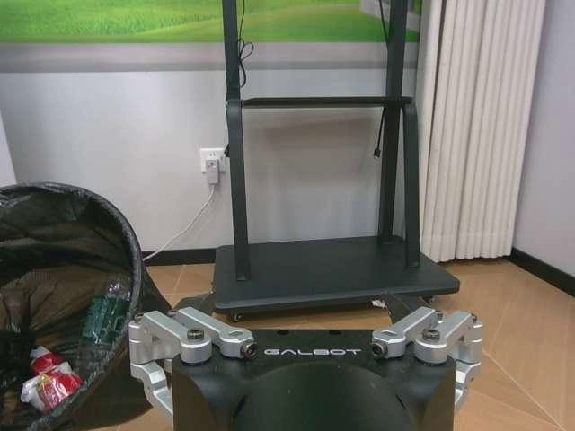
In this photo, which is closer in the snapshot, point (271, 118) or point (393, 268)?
point (393, 268)

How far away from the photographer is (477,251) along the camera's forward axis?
4.166 ft

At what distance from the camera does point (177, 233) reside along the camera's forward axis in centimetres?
131.0

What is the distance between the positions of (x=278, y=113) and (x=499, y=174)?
791mm

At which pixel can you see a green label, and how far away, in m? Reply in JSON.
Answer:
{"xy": [106, 314], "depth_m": 0.381}

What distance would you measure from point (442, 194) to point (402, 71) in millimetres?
428

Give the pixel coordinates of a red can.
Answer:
(58, 387)

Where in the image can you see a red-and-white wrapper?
[41, 358]

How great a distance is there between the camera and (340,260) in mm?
1142

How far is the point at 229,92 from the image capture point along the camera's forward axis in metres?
1.057

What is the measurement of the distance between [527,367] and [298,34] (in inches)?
44.61

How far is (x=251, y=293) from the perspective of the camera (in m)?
0.945

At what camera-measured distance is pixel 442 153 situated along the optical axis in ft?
3.811

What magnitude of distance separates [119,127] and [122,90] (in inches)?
4.77

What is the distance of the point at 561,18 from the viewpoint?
106.5 cm

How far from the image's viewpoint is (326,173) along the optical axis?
4.266 feet

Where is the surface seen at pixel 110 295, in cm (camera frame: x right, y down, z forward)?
(-18.9, 8.5, 38.0)

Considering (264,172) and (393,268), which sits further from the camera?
(264,172)

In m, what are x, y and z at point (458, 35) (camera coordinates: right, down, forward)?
(0.537, -0.561, 1.068)
